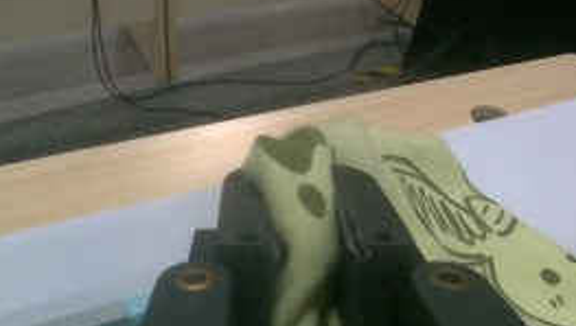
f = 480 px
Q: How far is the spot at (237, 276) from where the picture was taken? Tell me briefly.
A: The spot at (237, 276) sits about 3 inches away.
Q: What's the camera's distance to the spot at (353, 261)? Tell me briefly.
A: Its depth is about 3 inches.
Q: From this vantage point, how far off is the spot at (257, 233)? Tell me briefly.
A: 3 inches.
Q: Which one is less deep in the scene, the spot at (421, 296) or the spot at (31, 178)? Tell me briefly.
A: The nearer one is the spot at (421, 296).
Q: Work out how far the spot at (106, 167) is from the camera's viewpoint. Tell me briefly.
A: Approximately 16 inches.
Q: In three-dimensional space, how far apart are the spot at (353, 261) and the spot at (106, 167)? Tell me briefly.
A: Roughly 15 inches in a straight line.
